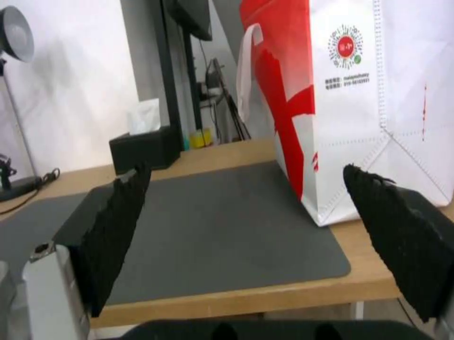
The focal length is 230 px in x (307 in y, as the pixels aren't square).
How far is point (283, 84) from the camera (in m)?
0.354
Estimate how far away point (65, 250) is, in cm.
7.0
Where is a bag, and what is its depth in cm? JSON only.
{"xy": [355, 73], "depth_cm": 31.4}
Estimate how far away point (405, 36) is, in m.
0.303
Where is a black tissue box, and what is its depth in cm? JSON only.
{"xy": [156, 148], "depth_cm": 75.5}
